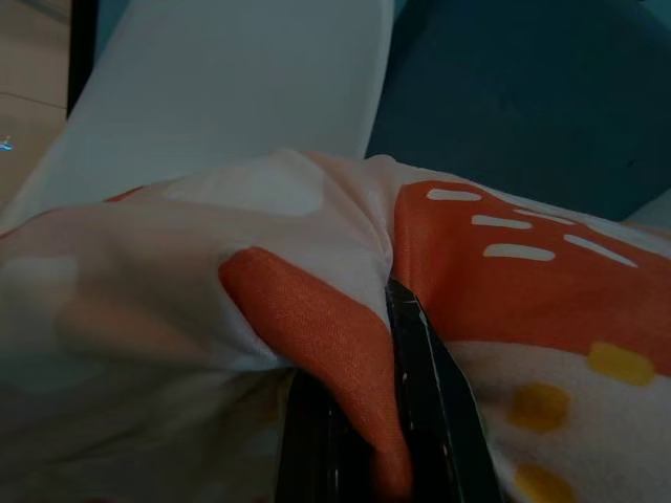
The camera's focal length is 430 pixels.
- point <507, 377> camera distance (cm): 7.8
- 3D dist point <497, 350> to point <416, 412> (cm): 2.8
- dist point <507, 377> to point <280, 270> (cm): 4.6
- camera depth of point <280, 270> (cm): 6.6
